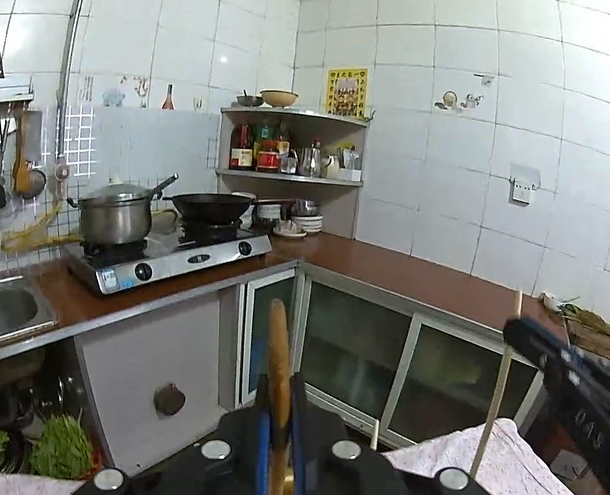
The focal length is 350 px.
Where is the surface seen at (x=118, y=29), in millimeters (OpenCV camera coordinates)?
(-712, -912, 1056)

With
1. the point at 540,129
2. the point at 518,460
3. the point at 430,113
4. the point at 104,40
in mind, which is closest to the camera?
the point at 518,460

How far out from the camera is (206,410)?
1.265m

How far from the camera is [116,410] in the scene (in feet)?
2.893

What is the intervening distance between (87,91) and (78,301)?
2.683 ft

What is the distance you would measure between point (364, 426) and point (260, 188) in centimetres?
128.4

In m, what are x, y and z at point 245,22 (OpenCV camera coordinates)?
(-0.281, -1.211, 1.558)

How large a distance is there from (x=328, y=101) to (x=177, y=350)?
4.926ft

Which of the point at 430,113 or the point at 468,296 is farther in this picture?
the point at 430,113

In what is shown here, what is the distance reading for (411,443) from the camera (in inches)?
47.03

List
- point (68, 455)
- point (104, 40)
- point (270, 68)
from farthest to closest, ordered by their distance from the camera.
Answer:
point (270, 68) → point (104, 40) → point (68, 455)

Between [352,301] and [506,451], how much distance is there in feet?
2.892

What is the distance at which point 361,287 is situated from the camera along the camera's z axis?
124.4 cm

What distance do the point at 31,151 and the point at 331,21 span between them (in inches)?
66.15

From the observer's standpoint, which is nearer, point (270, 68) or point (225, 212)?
point (225, 212)

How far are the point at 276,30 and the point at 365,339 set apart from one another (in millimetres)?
1721

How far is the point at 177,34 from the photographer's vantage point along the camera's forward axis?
128.3 centimetres

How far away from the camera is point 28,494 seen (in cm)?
25.7

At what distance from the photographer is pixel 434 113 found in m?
1.520

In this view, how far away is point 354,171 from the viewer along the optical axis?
1.742 m

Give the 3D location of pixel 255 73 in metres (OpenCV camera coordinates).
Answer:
(-0.248, -0.951, 1.717)

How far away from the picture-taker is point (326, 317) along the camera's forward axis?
55.33 inches

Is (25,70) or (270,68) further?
(270,68)
